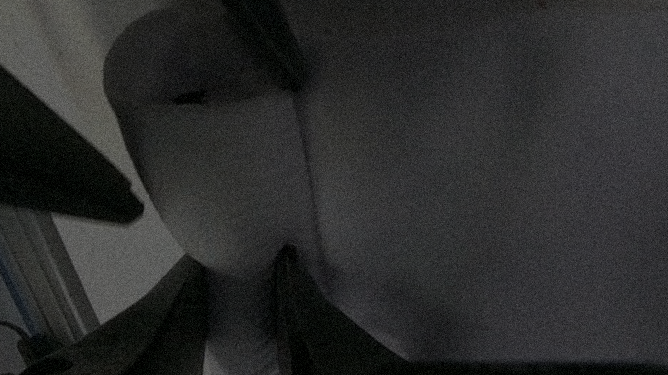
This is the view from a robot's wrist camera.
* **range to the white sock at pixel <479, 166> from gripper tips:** 6.5 cm.
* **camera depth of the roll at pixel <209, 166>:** 11.9 cm.
